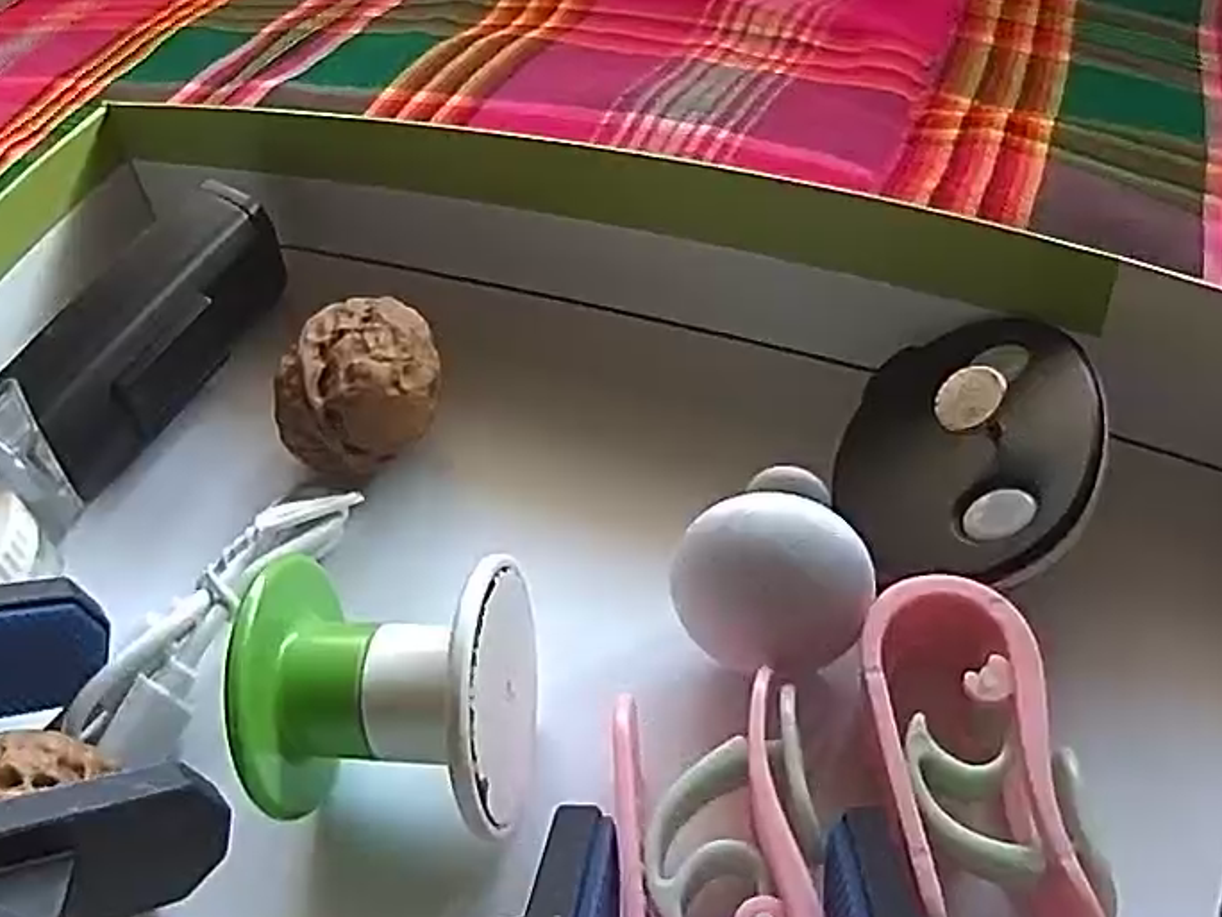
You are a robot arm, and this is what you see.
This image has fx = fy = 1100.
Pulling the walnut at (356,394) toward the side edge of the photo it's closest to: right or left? Left.
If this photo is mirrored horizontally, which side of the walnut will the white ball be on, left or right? Left.
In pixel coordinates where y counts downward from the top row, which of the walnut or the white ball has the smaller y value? The walnut.
